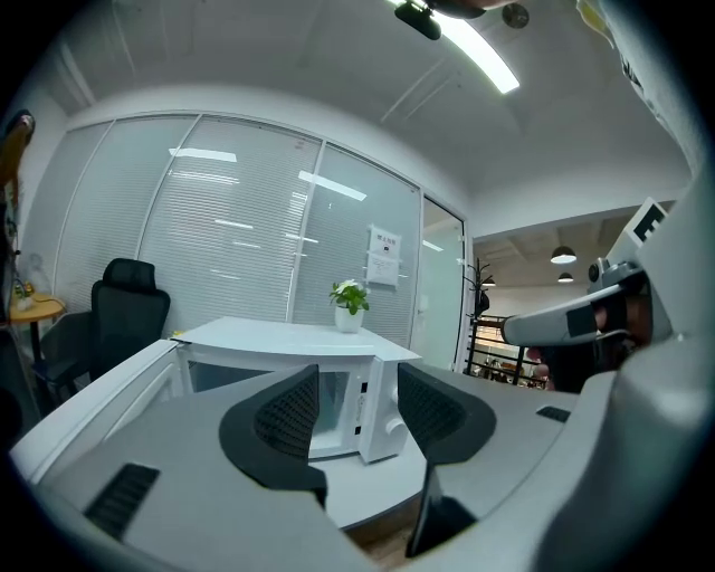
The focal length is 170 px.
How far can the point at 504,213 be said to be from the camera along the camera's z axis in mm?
1813

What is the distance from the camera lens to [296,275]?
113.4cm

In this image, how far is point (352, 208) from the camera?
4.441 feet

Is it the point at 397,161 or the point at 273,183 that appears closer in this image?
the point at 273,183

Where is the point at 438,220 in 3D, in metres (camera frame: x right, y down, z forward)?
(1.014, -0.809, 1.959)

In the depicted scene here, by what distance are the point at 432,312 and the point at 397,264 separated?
763 millimetres

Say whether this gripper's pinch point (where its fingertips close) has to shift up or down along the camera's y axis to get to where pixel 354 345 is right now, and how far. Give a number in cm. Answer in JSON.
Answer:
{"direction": "down", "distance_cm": 8.1}

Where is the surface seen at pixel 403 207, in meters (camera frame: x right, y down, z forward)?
(0.467, -0.797, 1.628)

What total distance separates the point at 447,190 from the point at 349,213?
166.9 cm

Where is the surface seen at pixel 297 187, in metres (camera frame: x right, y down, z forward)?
(-0.466, -0.743, 1.147)

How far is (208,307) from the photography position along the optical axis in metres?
0.867

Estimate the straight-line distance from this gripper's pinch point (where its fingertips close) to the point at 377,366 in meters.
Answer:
0.212

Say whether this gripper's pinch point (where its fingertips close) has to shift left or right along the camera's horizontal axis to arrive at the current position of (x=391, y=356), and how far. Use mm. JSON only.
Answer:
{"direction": "right", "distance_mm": 55}

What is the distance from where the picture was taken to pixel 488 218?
203.0 centimetres

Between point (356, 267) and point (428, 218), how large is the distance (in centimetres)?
117.3

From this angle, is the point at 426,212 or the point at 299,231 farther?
the point at 426,212

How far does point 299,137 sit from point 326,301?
4.673 ft

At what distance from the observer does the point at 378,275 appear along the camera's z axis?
4.723 feet

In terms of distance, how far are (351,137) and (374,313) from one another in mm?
1729

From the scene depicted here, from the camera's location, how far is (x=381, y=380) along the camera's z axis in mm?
284

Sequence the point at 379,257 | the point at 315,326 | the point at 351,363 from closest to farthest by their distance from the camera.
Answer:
1. the point at 351,363
2. the point at 315,326
3. the point at 379,257

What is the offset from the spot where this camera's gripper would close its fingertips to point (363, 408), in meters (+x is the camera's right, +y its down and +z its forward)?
(0.002, 0.199, 0.187)

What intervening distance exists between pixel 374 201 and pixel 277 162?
89.0 centimetres

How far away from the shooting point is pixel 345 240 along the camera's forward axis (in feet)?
4.321

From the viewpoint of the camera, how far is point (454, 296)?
2.049 meters

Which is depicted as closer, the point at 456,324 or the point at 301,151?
the point at 301,151

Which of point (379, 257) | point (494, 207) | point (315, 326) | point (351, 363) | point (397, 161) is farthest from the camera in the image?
point (494, 207)
